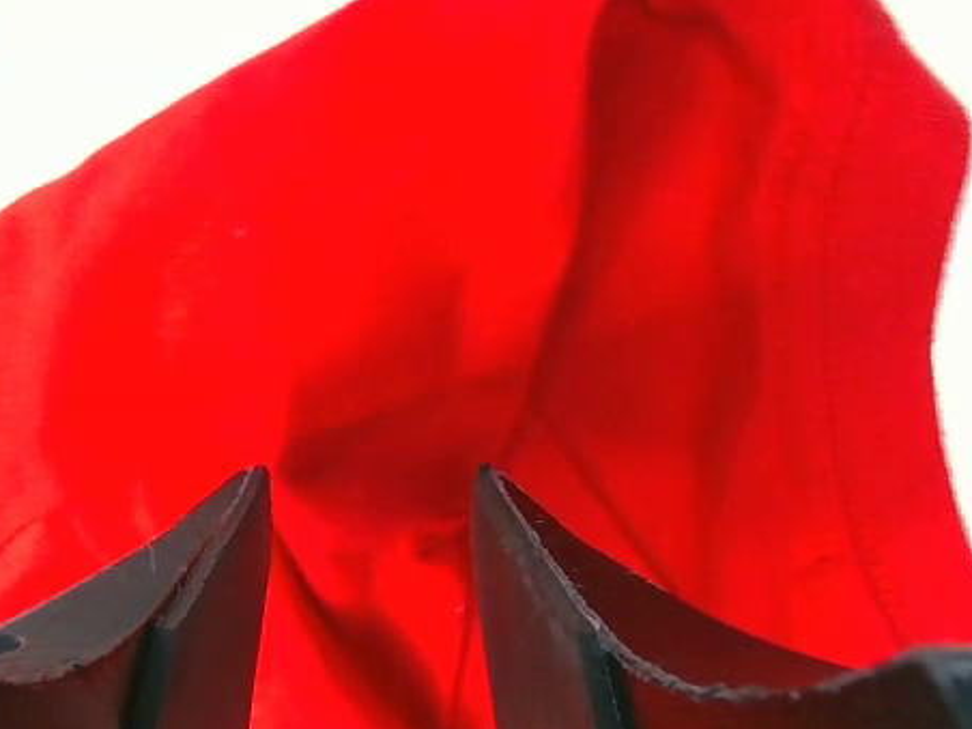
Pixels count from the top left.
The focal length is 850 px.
In this image, how far are the gripper's fingertips from the red cloth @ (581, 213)? Roughly is fine.
Answer: ~2 inches.
